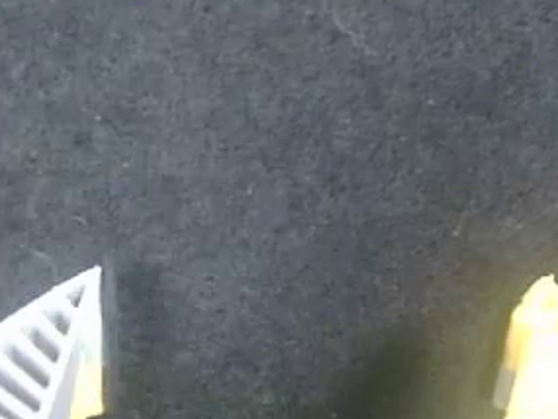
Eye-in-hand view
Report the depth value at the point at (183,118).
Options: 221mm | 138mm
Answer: 138mm
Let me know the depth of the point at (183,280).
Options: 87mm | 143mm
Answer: 143mm
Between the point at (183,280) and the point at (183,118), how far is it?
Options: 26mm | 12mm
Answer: 26mm
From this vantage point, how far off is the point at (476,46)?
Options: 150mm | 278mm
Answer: 150mm
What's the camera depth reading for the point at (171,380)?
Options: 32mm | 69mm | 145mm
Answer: 145mm
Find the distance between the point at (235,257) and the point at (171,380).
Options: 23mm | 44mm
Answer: 23mm
